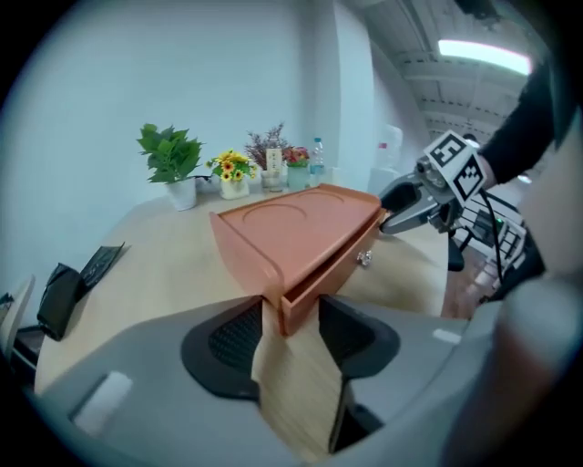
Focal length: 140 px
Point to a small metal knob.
(364,259)
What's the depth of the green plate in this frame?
Not in view.
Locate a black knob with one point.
Not visible.
